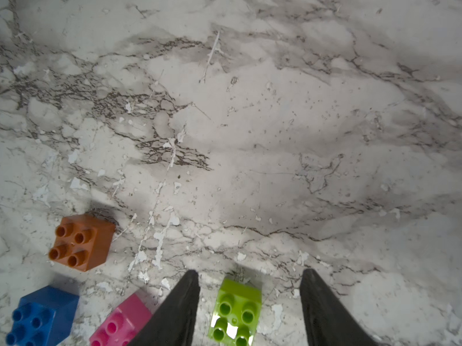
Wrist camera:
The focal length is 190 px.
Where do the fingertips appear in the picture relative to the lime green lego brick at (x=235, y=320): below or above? Above
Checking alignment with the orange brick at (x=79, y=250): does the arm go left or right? left
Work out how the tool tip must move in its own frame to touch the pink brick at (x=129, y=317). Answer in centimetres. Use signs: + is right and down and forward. [-8.5, 6.3, 1.9]
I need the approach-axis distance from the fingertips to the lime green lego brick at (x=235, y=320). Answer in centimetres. 1.3
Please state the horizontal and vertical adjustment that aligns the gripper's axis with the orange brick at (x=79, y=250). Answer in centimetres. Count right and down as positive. [-12.7, 2.7]
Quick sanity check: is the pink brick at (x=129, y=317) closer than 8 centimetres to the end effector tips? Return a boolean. False
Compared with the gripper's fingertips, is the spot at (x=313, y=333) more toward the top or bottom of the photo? Bottom
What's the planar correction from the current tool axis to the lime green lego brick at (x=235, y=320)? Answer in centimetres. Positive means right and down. [-0.7, 5.3]
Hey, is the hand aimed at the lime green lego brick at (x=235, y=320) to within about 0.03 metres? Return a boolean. False
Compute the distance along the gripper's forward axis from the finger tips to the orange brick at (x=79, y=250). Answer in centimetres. 4.3
